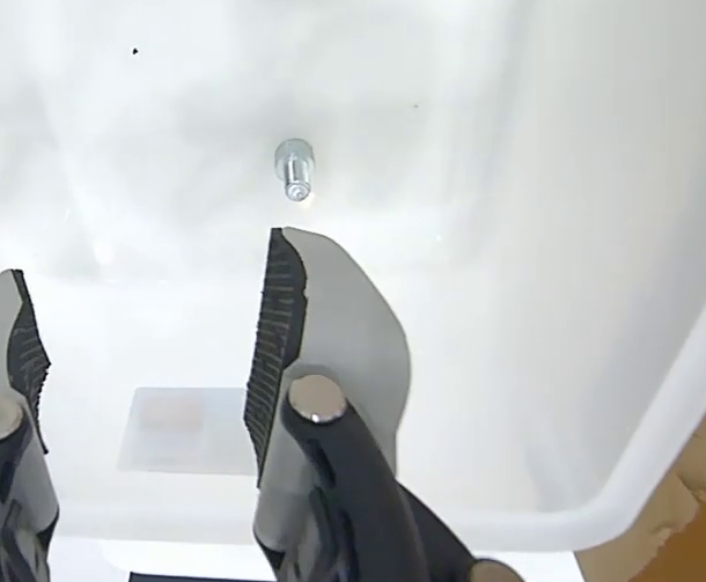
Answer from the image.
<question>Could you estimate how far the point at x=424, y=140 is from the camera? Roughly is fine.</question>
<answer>0.18 m</answer>
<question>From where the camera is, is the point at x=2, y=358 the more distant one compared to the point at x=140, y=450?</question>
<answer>no</answer>
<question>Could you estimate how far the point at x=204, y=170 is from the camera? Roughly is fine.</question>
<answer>0.18 m</answer>
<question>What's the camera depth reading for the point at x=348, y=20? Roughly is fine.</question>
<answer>0.15 m</answer>
